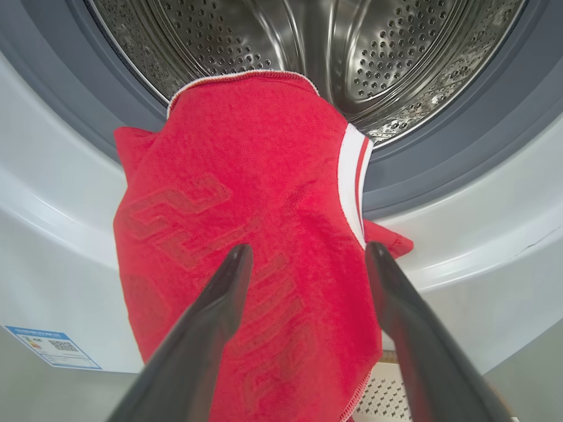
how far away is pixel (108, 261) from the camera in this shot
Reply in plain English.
Pixel (108, 261) appears at a camera distance of 24.2 cm.
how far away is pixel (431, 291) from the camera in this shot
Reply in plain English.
Pixel (431, 291) appears at a camera distance of 23.1 cm.
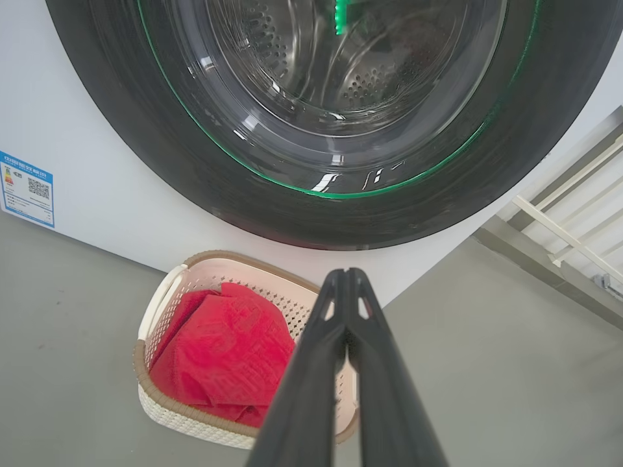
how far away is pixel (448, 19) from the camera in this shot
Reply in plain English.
Pixel (448, 19) appears at a camera distance of 30.2 cm.
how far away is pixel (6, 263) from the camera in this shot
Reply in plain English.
Pixel (6, 263) appears at a camera distance of 43.0 cm.
